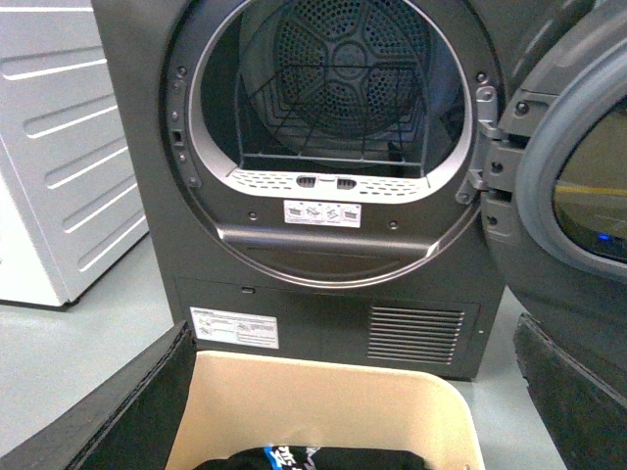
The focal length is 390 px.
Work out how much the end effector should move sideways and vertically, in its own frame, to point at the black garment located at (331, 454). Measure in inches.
right by 0.5, then down by 15.5
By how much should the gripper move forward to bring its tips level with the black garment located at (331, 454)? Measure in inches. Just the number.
7.9
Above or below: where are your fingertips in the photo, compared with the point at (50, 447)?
above
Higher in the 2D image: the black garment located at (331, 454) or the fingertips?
the fingertips
